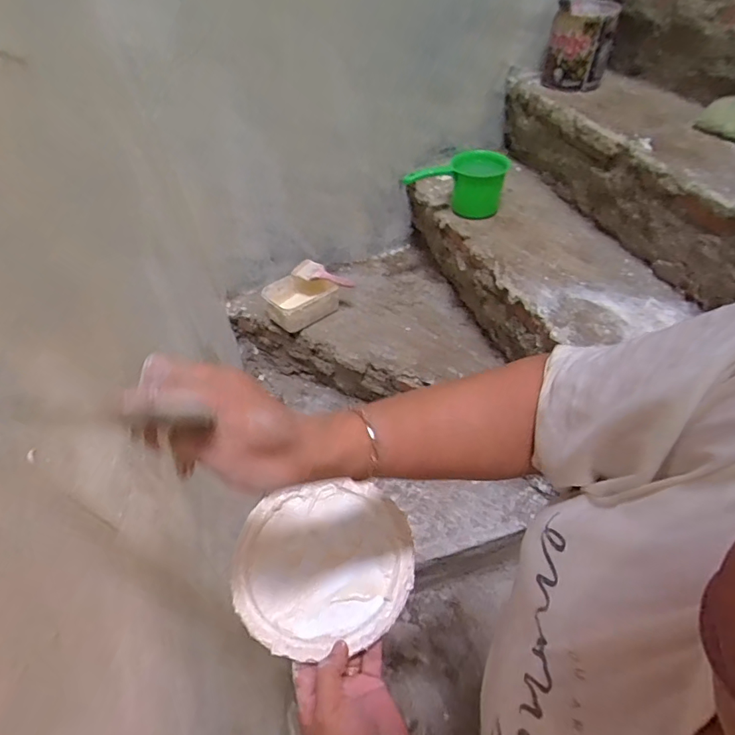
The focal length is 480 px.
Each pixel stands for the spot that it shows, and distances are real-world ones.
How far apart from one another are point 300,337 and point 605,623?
1065 millimetres

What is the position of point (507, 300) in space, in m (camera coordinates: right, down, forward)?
(0.294, -0.141, 1.010)

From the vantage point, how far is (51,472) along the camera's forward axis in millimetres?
329

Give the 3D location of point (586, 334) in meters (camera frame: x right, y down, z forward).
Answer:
(0.395, -0.059, 0.867)

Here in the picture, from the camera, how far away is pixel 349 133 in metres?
1.171

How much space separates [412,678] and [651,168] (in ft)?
3.784

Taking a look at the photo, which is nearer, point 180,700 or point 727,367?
point 727,367

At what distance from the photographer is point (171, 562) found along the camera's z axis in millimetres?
501

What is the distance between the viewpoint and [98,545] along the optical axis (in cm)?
37.5

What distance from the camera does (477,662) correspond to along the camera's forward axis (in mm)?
1118

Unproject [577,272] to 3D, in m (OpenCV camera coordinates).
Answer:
(0.436, -0.198, 1.000)

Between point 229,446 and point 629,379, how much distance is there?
0.242 meters

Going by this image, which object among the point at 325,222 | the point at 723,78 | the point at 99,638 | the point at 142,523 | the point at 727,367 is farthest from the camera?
the point at 325,222

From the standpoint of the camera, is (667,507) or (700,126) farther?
(700,126)

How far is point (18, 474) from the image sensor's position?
297mm

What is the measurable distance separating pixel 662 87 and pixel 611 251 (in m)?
0.427

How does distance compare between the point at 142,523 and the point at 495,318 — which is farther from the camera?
the point at 495,318

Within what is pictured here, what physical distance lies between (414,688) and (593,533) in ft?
3.151

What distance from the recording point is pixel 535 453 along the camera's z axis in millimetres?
373

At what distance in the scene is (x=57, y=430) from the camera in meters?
0.348

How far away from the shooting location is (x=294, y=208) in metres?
1.270

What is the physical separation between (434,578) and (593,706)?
97.7 centimetres

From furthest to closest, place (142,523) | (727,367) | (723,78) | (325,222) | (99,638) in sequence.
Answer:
(325,222), (723,78), (142,523), (99,638), (727,367)
